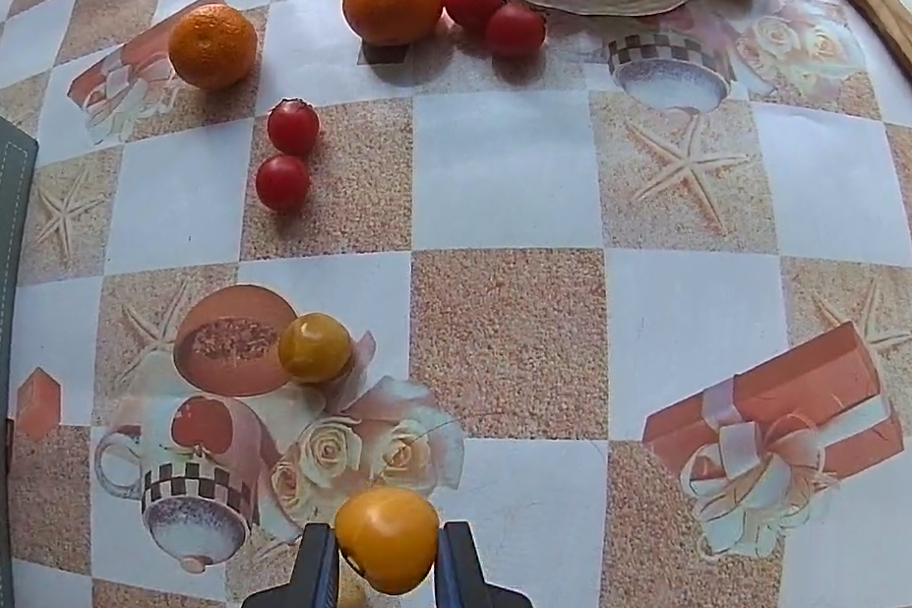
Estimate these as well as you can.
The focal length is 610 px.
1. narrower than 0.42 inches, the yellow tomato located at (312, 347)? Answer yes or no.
No.
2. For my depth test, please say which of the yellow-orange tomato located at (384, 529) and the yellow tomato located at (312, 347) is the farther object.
The yellow tomato.
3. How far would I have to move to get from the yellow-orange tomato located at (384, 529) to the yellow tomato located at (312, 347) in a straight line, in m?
0.091 metres.
